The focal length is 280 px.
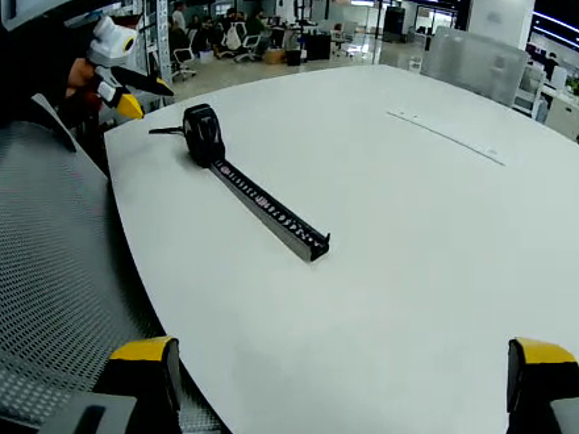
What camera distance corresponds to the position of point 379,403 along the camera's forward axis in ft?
0.548

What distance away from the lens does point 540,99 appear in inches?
75.03

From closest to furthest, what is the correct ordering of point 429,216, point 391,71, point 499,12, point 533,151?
1. point 429,216
2. point 533,151
3. point 391,71
4. point 499,12

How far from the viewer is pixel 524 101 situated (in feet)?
6.537

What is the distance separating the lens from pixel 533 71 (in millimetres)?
1783

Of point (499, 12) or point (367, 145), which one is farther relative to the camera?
point (499, 12)

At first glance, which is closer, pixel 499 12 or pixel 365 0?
pixel 499 12

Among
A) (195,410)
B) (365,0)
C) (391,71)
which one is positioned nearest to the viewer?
(195,410)

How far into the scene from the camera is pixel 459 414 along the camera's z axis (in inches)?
5.72

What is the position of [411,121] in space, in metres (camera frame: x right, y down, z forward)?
(0.276, -0.223, 0.574)

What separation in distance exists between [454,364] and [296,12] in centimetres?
631.4

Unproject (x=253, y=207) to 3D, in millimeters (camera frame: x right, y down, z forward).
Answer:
(-44, -12, 335)

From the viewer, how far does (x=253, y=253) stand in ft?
0.948

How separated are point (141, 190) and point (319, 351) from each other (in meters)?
0.345

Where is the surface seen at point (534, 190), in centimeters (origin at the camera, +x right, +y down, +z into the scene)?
(45.0, -5.0, 36.8)

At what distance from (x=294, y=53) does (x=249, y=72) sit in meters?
1.013

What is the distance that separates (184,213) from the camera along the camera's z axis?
1.122 ft

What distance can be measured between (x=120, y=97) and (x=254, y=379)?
40.3cm

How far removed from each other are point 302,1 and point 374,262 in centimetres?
660.6

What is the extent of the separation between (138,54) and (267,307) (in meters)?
1.732

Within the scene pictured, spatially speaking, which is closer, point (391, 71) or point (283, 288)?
point (283, 288)

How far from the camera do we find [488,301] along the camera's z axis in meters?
0.220

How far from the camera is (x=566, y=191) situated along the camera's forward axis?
0.367 metres
